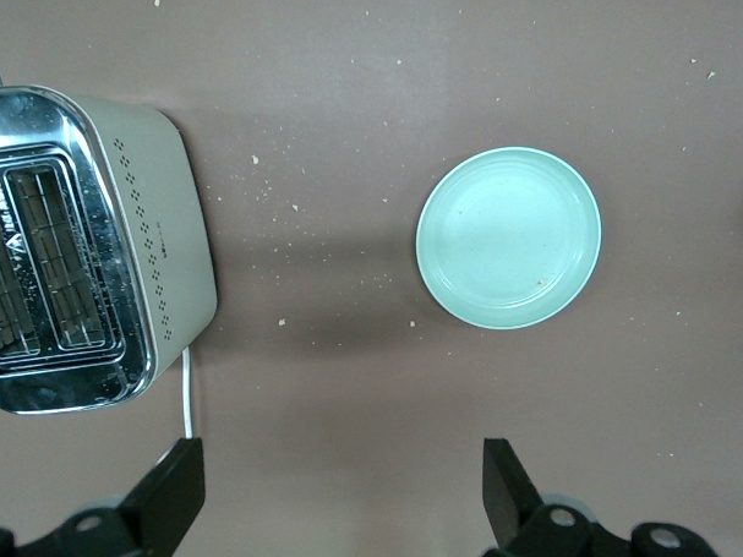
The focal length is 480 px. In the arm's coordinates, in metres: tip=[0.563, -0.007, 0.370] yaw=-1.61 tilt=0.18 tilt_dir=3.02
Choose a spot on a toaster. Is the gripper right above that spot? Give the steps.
Toaster: pixel (97, 287)
Where the gripper would land: (370, 233)
Error right in the picture ≈ -0.199 m
Error up in the picture ≈ 0.000 m
Picture right, in the arm's axes = (cos(yaw), sin(yaw)) = (cos(-1.61), sin(-1.61)) = (-0.039, -0.999)
Picture up, in the arm's axes = (-sin(yaw), cos(yaw)) = (0.999, -0.039)
Move = error right × picture right + error up × picture up = -0.199 × (-0.039, -0.999) + 0.000 × (0.999, -0.039) = (0.008, 0.199) m
New position = tip + move = (0.563, -0.007) + (0.008, 0.199) = (0.571, 0.192) m
Length of the move = √(0.008² + 0.199²) = 0.199 m
Lined up (within 0.02 m)? 0.199 ≥ 0.02, so no
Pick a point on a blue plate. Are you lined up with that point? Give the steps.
Blue plate: pixel (508, 229)
Where the gripper would land: (370, 233)
Error right in the picture ≈ 0.152 m
Error up in the picture ≈ 0.003 m
Picture right, in the arm's axes = (cos(yaw), sin(yaw)) = (cos(-1.61), sin(-1.61)) = (-0.039, -0.999)
Picture up, in the arm's axes = (-sin(yaw), cos(yaw)) = (0.999, -0.039)
Move = error right × picture right + error up × picture up = 0.152 × (-0.039, -0.999) + 0.003 × (0.999, -0.039) = (-0.003, -0.152) m
New position = tip + move = (0.563, -0.007) + (-0.003, -0.152) = (0.560, -0.159) m
Length of the move = √((-0.003)² + (-0.152)²) = 0.152 m
Lined up (within 0.02 m)? 0.152 ≥ 0.02, so no
